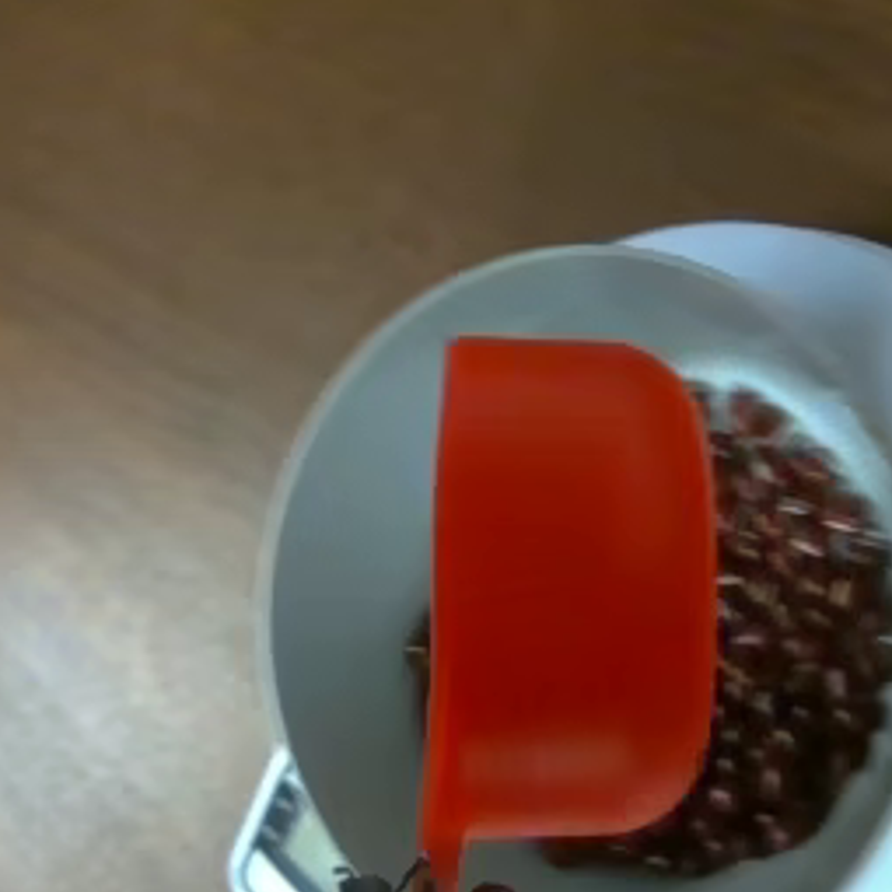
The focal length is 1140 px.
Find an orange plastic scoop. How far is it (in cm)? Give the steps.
Position in the image: (571, 655)
Opposite edges: (566, 834), (583, 345)
Apparent size = √((583 - 566)² + (834 - 345)²) = 489 px
Actual size ≈ 5.8 cm
Distance from the camera = focal length · actual size / apparent size = 1140 · 5.8 / 489 = 13.5 cm
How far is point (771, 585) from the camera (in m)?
0.200
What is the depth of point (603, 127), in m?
0.276
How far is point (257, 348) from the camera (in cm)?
33.7
